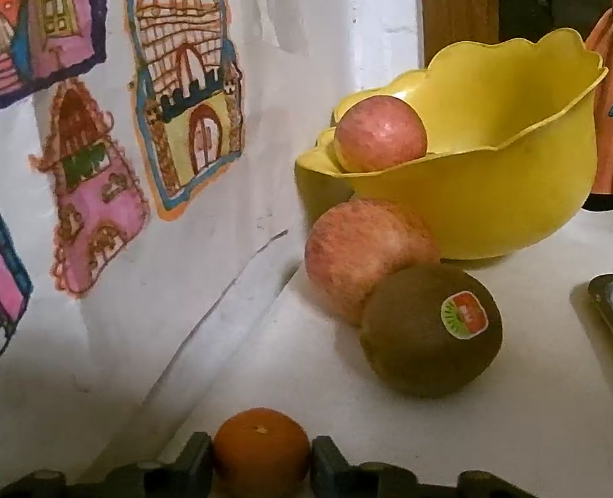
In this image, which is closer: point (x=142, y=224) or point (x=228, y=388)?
Point (x=142, y=224)
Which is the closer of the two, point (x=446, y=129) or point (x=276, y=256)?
Point (x=276, y=256)
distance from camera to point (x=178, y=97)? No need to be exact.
Approximately 17 cm
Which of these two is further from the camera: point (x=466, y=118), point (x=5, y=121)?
Point (x=466, y=118)
